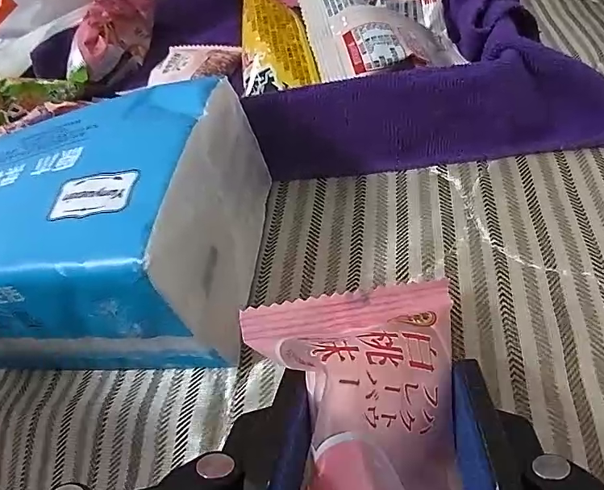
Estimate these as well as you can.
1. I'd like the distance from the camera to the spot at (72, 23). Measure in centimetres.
about 37 cm
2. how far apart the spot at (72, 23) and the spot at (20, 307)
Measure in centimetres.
about 34 cm
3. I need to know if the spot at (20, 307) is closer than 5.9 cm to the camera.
nope
